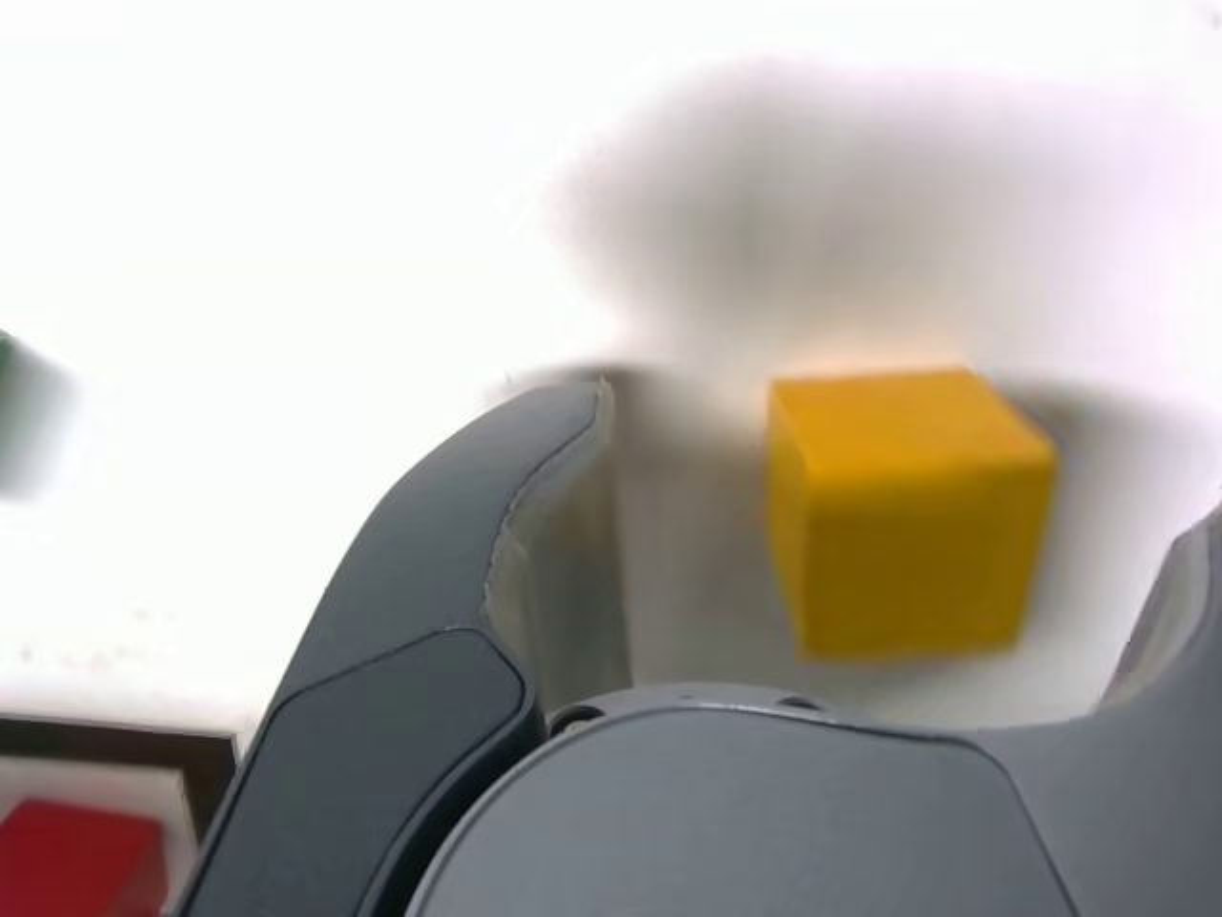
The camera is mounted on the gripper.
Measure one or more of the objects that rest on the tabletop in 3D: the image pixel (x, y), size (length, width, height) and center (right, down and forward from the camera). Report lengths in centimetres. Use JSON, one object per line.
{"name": "yellow cube", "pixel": [907, 511], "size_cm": [4.4, 3.9, 4.1], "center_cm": [5.0, 0.8, 14.3]}

